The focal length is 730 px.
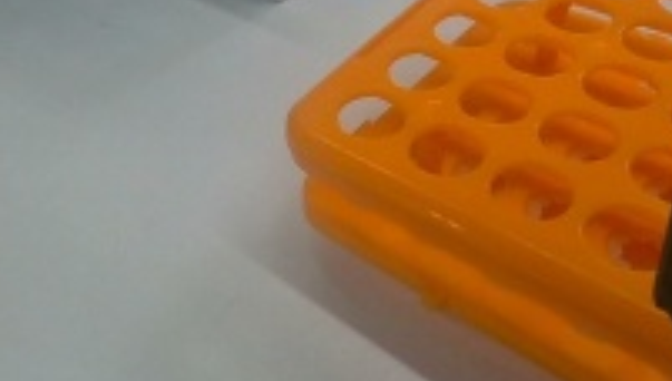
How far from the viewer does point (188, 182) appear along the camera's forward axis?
0.244 metres

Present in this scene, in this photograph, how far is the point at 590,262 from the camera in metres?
0.157

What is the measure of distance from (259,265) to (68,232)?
0.066 metres

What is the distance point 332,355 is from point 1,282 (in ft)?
0.350

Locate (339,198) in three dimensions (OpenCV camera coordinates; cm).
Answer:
(0.0, 0.2, 19.8)

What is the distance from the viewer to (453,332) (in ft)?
0.667

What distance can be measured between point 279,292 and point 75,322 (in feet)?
0.200

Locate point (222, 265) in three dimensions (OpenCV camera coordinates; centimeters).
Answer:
(-3.5, 2.3, 22.0)

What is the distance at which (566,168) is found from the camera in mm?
174

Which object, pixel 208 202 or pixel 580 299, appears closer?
pixel 580 299

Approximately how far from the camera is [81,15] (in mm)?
317

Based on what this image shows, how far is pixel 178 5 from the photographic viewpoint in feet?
1.043

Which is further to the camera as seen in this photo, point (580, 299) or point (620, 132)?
point (620, 132)

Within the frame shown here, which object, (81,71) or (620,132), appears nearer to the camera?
(620,132)

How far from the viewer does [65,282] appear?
0.218 m

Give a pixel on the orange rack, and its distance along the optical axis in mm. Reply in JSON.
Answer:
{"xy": [613, 108], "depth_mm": 188}

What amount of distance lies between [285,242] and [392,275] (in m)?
0.041

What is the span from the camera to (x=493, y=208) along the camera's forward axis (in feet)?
0.552
